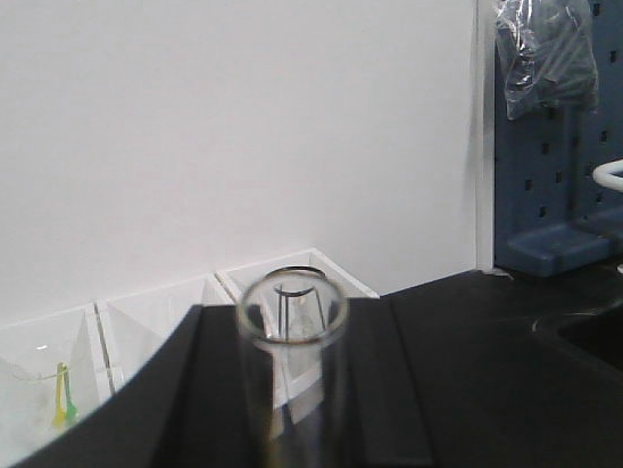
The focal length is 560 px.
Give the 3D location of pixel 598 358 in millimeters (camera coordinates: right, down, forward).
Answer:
(361, 155, 735)

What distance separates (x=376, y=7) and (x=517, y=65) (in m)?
0.23

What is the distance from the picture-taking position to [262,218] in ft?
2.62

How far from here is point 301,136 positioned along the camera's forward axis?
31.00 inches

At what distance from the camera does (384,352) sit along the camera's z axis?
9.7 cm

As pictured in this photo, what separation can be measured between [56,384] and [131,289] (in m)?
0.14

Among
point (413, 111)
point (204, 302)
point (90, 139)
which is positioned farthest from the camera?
point (413, 111)

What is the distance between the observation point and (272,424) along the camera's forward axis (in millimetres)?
96

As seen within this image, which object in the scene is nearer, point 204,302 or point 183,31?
point 183,31

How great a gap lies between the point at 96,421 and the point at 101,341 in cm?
60.5

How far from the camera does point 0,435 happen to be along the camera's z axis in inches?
25.36

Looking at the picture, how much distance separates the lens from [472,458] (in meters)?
0.07

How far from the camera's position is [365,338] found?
3.91 inches

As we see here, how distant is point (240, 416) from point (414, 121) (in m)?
0.82

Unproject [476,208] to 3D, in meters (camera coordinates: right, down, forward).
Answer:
(0.283, -0.043, 0.971)

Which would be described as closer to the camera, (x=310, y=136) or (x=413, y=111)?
(x=310, y=136)

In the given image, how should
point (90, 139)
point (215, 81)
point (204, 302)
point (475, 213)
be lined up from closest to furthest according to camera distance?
point (90, 139), point (215, 81), point (204, 302), point (475, 213)

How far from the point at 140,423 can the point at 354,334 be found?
39mm

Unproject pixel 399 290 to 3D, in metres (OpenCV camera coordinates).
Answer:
(0.146, 0.094, 0.945)

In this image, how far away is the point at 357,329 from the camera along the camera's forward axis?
0.10m

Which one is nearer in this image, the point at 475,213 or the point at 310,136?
the point at 310,136

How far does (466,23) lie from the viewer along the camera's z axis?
85.4cm
